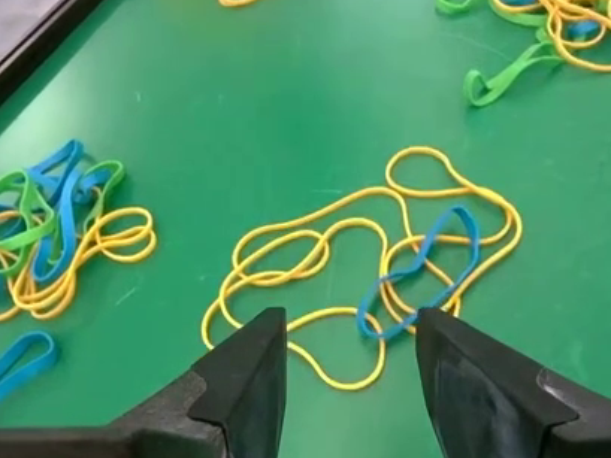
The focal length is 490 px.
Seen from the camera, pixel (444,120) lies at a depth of 0.281m.
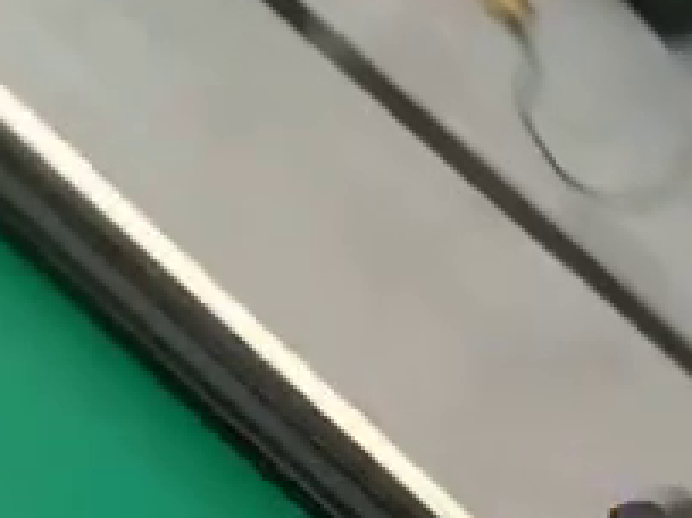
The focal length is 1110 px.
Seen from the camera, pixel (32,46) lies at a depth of 1.716m.
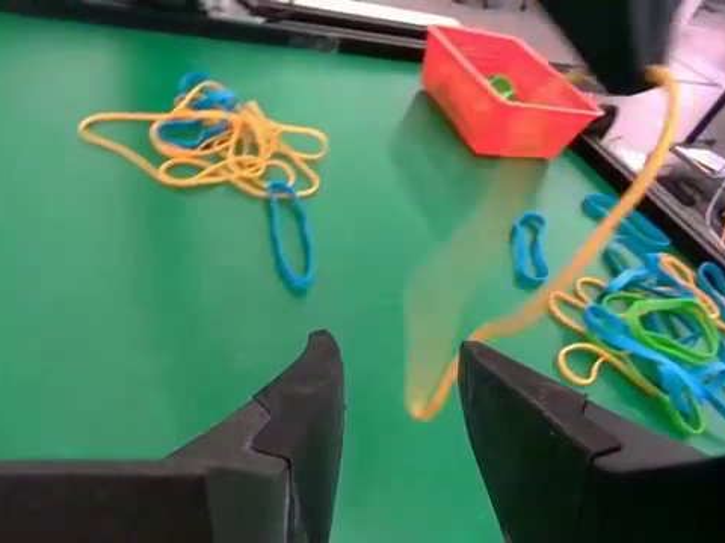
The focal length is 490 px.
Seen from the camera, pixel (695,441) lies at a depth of 0.262m.
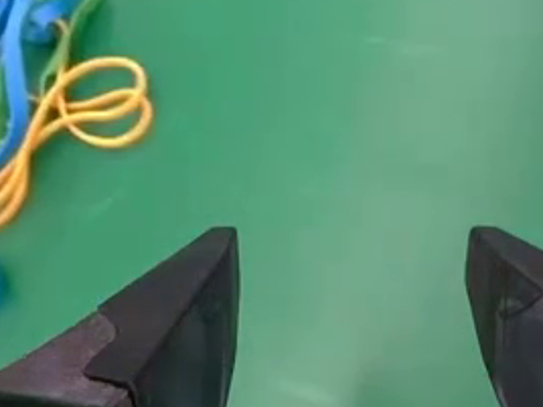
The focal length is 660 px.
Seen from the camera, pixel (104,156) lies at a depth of 0.224m.
